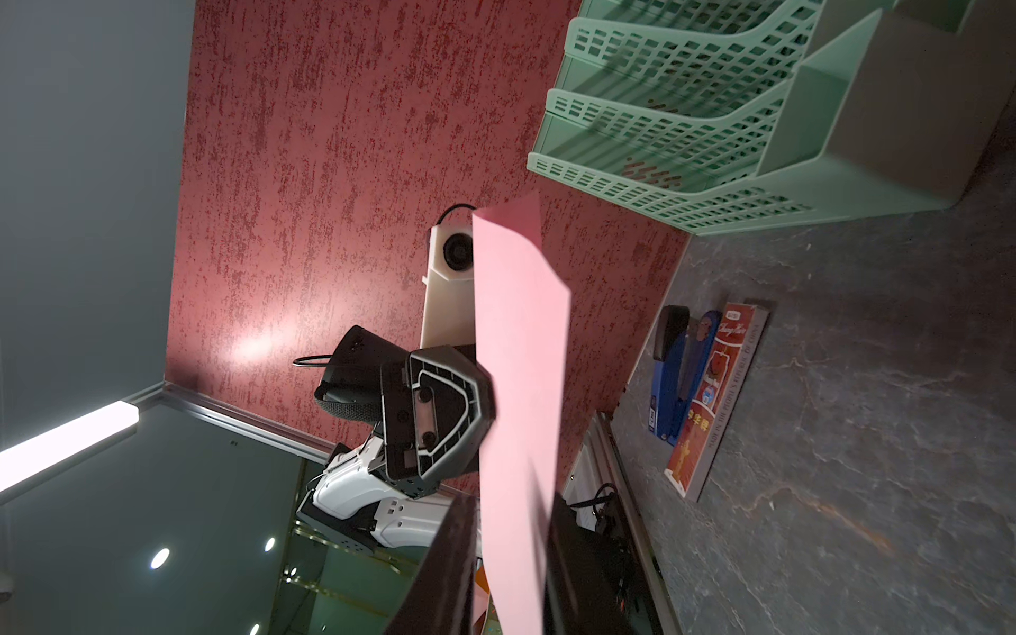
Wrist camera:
Operator: What's the camera's distance to the red narrow box located at (714,397)?
Robot: Its depth is about 14.4 inches.
Operator: Estimate the actual length of the red narrow box located at (714,397).
Robot: Looks like 7.6 inches.
Operator: Depth reading at the blue stapler located at (687,377)?
Robot: The blue stapler located at (687,377) sits about 16.3 inches away.
